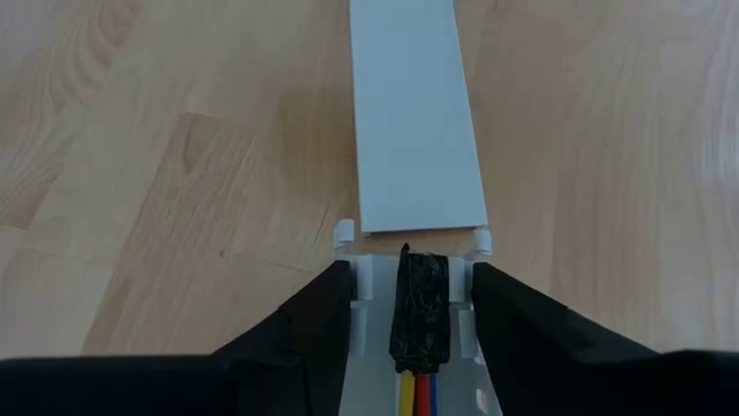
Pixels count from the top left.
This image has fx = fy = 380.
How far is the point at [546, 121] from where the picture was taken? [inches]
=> 6.8 inches
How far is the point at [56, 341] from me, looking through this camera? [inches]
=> 5.6 inches
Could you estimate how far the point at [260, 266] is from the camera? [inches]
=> 6.0 inches
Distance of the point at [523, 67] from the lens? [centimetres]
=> 18.1 centimetres
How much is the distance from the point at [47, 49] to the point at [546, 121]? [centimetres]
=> 24.2 centimetres
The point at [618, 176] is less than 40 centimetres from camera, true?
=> yes
